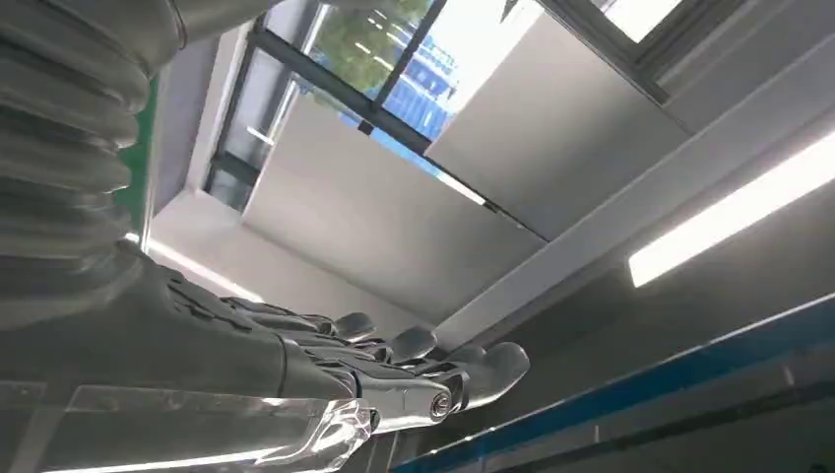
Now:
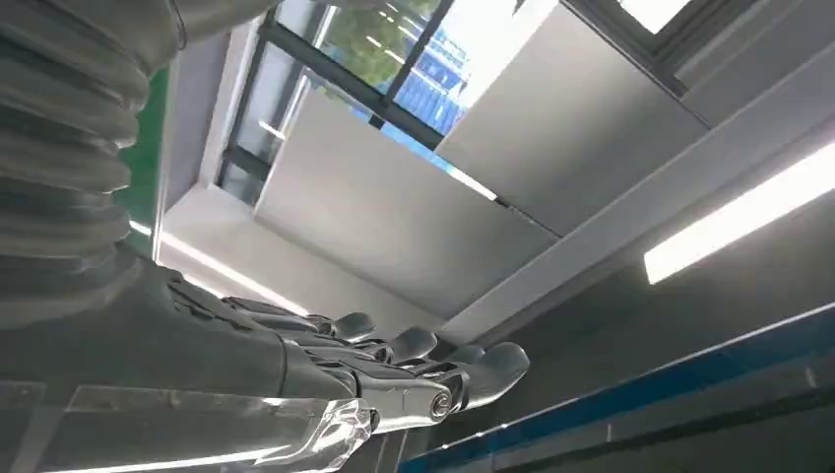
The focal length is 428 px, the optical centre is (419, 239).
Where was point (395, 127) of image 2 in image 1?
[384, 133]
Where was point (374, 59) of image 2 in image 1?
[363, 65]
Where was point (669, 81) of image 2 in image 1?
[651, 88]
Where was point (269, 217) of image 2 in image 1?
[257, 222]
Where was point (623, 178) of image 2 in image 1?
[609, 183]
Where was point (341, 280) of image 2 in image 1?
[330, 285]
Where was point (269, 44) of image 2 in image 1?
[258, 50]
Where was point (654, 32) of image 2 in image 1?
[636, 41]
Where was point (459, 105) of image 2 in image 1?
[447, 111]
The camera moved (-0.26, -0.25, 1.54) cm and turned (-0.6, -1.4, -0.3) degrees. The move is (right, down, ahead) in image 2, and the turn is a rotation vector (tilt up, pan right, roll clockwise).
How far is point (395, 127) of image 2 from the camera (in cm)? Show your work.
In image 1: (384, 133)
Lens distortion: small
With the camera's turn undone = (384, 133) rotated by (0.6, 1.4, 0.3) degrees = (395, 128)
Parallax in y = 128 - 127 = 1 px, too small to triangulate
Estimated depth ≈ 323.7 cm
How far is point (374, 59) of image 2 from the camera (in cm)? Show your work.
In image 1: (363, 65)
Lens distortion: small
With the camera's turn undone = (363, 65) rotated by (0.6, 1.4, 0.3) degrees = (374, 60)
Parallax in y = 60 - 59 = 1 px, too small to triangulate
Estimated depth ≈ 300.4 cm
